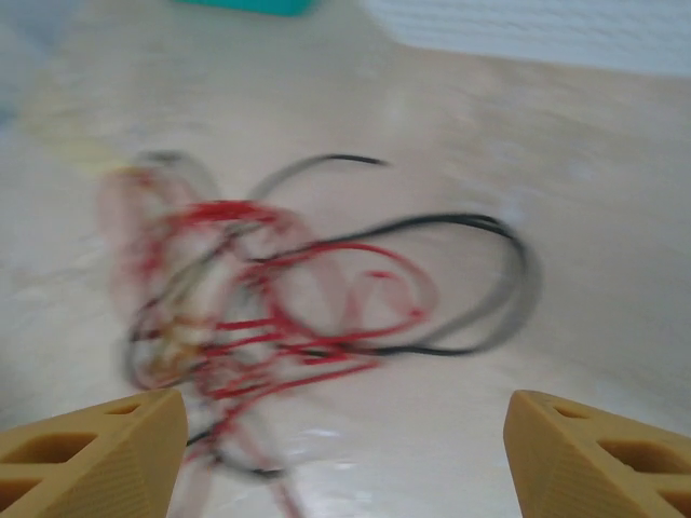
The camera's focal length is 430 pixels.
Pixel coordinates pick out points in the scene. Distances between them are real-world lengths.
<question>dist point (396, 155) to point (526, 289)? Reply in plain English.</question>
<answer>The direct distance between point (396, 155) and point (526, 289) works out to 118 mm.</answer>
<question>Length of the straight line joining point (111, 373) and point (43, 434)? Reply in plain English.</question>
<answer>The estimated distance from point (43, 434) to point (111, 373) is 282 mm.</answer>
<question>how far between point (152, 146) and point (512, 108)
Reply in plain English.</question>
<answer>A string stretched from point (152, 146) to point (512, 108) would measure 296 mm.</answer>
